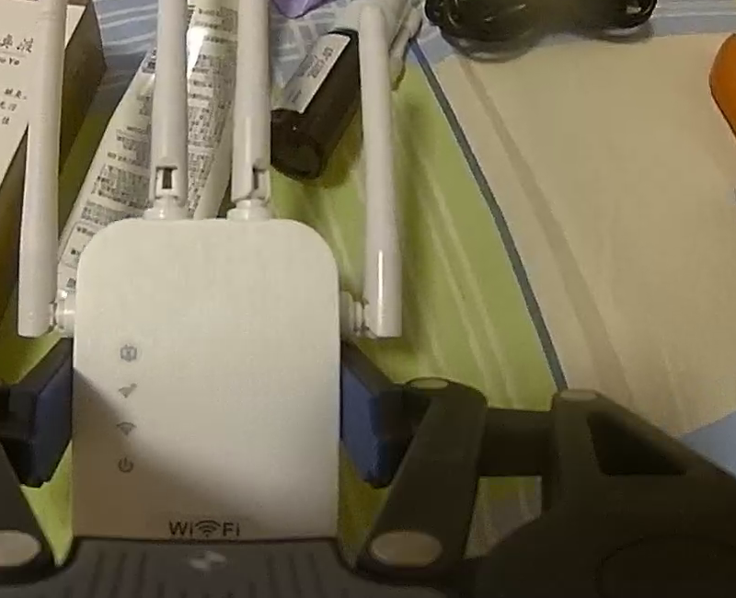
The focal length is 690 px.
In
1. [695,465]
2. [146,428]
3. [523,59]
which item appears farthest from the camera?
[523,59]

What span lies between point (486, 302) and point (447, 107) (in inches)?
2.71

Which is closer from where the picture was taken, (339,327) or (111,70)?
(339,327)

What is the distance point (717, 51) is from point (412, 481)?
26.1 centimetres

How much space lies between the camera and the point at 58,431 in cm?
11.4

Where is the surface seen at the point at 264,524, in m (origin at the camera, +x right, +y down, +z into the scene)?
(-0.019, 0.045, 0.130)

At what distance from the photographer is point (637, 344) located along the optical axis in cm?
20.7

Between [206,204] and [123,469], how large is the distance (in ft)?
0.223

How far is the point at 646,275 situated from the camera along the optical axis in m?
0.216

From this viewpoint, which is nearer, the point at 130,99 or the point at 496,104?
the point at 130,99

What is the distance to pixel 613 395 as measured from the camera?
0.201 m

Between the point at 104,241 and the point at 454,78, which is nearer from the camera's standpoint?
the point at 104,241

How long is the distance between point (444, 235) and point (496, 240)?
0.66 inches

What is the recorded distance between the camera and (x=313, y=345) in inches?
5.38

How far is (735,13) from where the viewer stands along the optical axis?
0.269 m

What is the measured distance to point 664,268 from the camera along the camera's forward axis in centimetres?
21.8

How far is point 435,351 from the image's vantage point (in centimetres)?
19.7

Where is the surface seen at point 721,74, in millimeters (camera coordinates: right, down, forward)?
(146, -80, 239)

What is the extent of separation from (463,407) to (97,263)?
77 millimetres

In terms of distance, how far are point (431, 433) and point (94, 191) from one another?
0.450 ft

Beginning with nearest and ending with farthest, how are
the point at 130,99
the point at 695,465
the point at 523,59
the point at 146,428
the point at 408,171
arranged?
the point at 695,465 → the point at 146,428 → the point at 130,99 → the point at 408,171 → the point at 523,59

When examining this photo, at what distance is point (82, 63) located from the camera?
0.186 meters

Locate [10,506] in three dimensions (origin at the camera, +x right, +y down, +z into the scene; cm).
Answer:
(-3.8, 2.5, 6.6)
